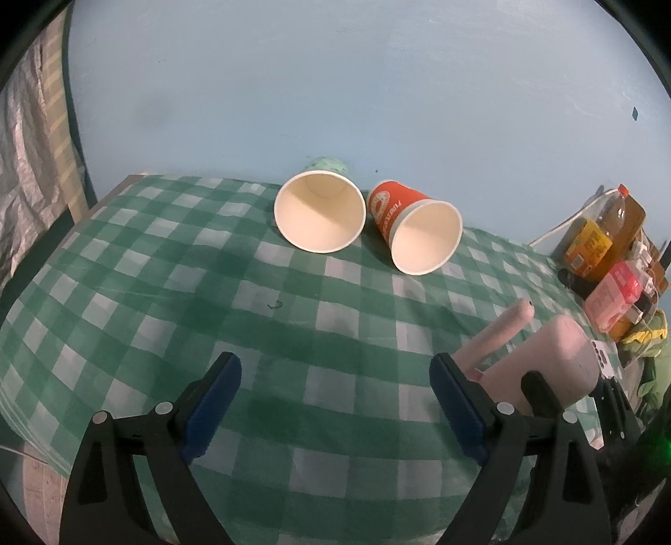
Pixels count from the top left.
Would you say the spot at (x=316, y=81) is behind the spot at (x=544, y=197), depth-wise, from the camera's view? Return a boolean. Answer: False
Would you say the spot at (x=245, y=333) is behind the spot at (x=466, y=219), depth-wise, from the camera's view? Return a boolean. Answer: False
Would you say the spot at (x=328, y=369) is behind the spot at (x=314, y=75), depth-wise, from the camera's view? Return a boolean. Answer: False
